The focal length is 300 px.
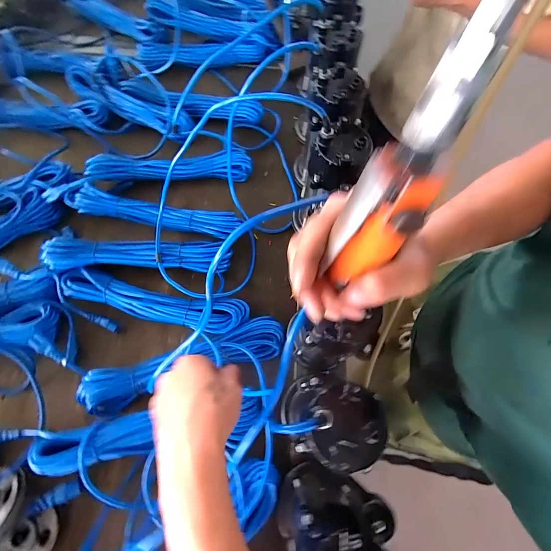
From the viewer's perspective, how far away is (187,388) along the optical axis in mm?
251

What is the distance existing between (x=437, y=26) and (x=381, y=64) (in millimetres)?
265

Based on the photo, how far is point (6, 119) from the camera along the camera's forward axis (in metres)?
0.754

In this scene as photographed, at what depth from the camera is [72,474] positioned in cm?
46.6

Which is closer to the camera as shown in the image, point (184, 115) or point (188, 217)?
point (188, 217)

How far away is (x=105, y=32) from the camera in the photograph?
93.0 centimetres

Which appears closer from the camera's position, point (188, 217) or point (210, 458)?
point (210, 458)

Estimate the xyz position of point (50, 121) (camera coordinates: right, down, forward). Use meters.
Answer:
(-0.553, -0.378, 0.739)

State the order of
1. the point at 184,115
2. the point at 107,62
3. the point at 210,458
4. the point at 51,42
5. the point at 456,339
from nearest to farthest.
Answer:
the point at 210,458 → the point at 456,339 → the point at 184,115 → the point at 107,62 → the point at 51,42

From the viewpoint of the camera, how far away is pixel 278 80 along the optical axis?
2.767 feet

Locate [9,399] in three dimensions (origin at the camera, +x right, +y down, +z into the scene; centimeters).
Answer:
(-48.0, 22.4, 54.3)

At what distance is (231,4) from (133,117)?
476 mm

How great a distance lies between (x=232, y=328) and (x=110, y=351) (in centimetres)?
24.6

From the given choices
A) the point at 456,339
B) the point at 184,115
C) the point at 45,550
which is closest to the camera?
the point at 456,339

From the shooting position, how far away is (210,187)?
27.91 inches

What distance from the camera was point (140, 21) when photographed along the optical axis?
0.866 m

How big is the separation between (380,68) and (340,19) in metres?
0.365

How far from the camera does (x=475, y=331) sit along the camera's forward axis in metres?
0.337

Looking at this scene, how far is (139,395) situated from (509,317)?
0.543 metres

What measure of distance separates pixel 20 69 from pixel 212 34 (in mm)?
531

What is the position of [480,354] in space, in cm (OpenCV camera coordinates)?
(21.0, 8.1, 30.9)

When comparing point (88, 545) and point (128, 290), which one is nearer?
point (88, 545)

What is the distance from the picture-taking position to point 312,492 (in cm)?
45.6
